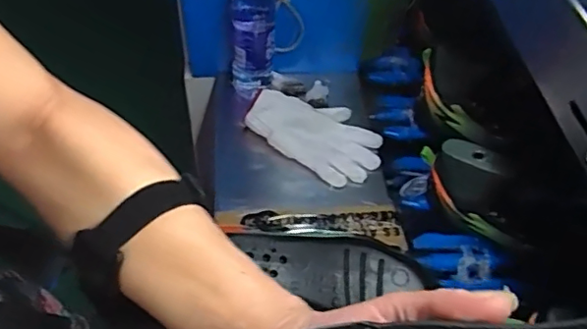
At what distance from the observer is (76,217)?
0.33 m

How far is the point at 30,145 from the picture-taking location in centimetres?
33.3

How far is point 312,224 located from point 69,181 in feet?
1.44

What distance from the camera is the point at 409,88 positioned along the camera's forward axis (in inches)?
38.13

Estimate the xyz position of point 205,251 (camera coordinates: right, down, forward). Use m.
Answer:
(-0.048, 0.048, 0.308)

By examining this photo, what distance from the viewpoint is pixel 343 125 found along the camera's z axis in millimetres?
832

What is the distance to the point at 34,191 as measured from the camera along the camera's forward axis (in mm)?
340

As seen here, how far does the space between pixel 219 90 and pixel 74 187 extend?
0.61 m

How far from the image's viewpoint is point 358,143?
816 mm

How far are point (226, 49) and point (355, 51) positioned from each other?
8.64 inches

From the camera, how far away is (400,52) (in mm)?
1012

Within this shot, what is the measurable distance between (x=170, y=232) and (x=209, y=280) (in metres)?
0.04

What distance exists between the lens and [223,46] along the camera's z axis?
88.6cm

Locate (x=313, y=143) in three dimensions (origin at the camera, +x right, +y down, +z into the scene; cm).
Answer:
(2.8, -3.0, 81.3)

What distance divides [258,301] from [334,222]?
44.6cm

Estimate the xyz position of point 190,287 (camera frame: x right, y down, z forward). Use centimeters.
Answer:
(-5.5, 6.5, 29.8)

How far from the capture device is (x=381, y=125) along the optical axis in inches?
35.20

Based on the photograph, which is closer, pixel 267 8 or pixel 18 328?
pixel 18 328

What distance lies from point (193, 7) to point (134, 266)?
62.2 cm
